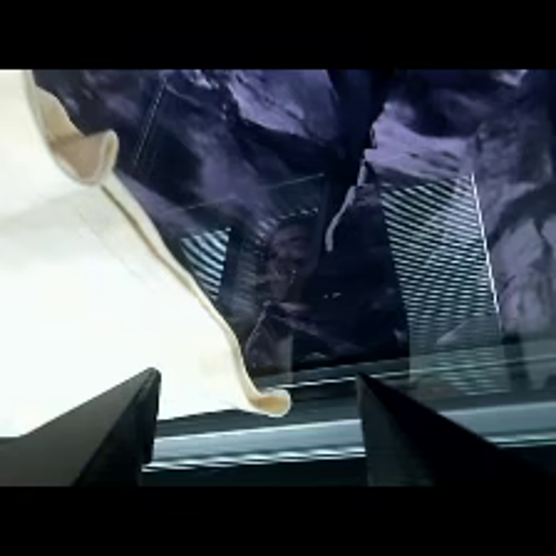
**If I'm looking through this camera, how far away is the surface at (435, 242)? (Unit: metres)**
It's 0.203 m away.

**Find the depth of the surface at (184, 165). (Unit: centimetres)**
The depth is 18.8 cm.

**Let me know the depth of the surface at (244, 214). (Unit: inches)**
8.0 in.

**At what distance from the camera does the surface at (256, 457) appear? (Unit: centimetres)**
The depth is 34.5 cm.

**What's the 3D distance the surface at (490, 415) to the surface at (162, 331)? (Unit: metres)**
0.168 m or so.

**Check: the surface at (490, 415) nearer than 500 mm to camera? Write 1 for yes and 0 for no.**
1

